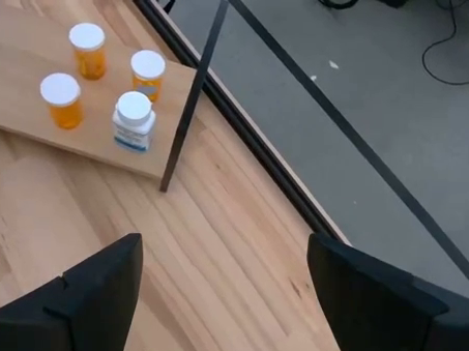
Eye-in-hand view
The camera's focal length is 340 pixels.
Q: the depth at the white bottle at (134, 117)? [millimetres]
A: The camera is 394 mm from the white bottle at (134, 117).
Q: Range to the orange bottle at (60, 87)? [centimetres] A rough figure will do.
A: The camera is 41 cm from the orange bottle at (60, 87).
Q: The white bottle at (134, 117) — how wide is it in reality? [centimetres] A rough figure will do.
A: Around 5 cm, I'd say.
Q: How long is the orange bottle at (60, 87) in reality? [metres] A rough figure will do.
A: Somewhere around 0.07 m.
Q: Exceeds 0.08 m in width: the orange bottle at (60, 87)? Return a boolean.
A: false
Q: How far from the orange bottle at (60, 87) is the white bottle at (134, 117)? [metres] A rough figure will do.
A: I'd say 0.10 m.
